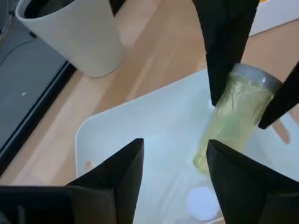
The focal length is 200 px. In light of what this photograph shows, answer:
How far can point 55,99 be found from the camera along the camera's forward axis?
0.392 metres

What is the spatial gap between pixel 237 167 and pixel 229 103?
0.160 ft

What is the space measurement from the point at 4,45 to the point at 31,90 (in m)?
1.103

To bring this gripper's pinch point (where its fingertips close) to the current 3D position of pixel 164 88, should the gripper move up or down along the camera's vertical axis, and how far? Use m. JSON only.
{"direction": "up", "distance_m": 0.045}

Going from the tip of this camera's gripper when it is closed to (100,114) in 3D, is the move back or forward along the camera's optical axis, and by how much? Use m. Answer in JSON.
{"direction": "forward", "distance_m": 0.116}

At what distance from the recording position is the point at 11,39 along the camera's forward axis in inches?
100.91

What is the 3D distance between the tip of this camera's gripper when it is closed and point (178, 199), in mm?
146

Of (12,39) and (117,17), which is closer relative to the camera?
(117,17)

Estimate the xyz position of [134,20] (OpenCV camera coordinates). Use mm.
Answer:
(-32, -201, 447)

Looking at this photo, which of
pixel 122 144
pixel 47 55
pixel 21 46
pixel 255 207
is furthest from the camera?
pixel 21 46

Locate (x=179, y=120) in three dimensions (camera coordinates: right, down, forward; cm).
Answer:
(4.0, 1.2, 26.8)

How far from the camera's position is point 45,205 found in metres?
0.036

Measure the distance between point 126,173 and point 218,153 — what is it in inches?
1.68

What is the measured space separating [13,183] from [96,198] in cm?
35.2

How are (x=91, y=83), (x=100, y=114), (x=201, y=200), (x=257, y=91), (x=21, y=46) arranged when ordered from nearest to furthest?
(x=257, y=91)
(x=201, y=200)
(x=100, y=114)
(x=91, y=83)
(x=21, y=46)

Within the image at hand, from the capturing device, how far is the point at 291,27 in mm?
306

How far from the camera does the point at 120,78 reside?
1.203 feet

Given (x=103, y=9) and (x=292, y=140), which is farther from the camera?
(x=103, y=9)

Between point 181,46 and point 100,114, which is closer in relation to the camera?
point 100,114

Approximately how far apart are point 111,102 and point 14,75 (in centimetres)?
224.9

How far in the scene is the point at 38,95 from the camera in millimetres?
384

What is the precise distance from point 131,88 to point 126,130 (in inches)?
4.37

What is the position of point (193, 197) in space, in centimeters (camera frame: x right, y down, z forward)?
(3.7, 7.3, 16.8)

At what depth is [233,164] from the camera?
0.075 meters

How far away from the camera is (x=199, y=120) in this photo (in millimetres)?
271

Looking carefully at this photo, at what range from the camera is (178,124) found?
0.274 metres

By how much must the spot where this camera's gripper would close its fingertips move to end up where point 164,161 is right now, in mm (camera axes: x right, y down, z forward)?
(5, 43, 149)
